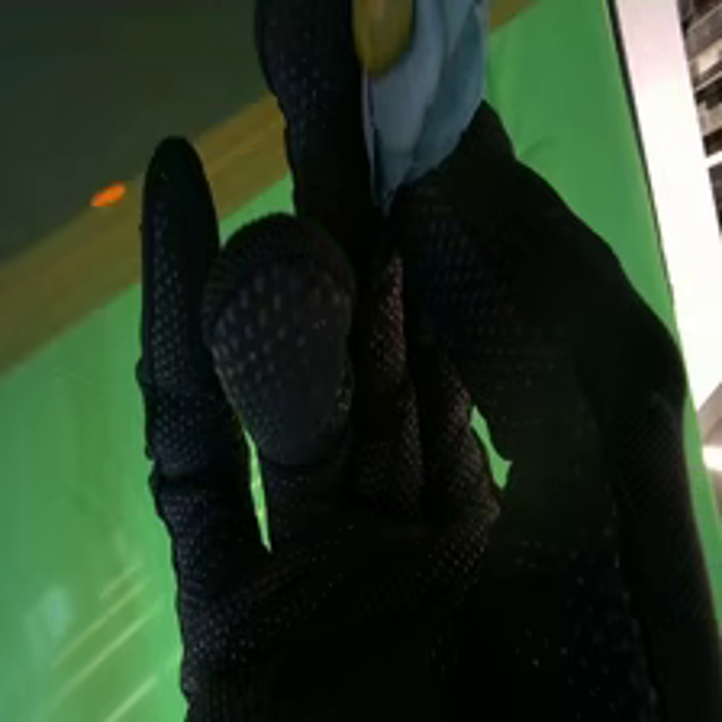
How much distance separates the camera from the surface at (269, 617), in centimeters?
Looks like 8.4 cm.

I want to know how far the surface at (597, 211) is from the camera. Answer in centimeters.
Roughly 83.8 cm from the viewpoint.

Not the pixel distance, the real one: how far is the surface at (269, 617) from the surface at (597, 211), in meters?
About 0.968 m, straight-line.

